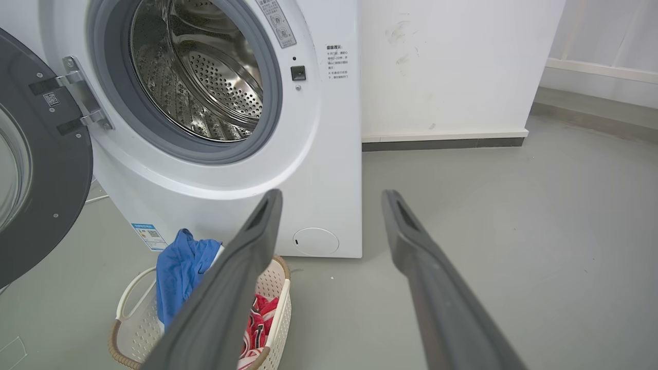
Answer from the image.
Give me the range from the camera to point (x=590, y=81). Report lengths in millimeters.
1149 mm
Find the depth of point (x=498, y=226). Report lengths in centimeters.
73.8 cm
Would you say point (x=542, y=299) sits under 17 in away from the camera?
no
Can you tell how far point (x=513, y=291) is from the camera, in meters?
0.580 m
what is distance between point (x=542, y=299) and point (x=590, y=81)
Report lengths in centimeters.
123.6 cm
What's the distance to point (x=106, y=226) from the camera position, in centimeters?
89.8 cm
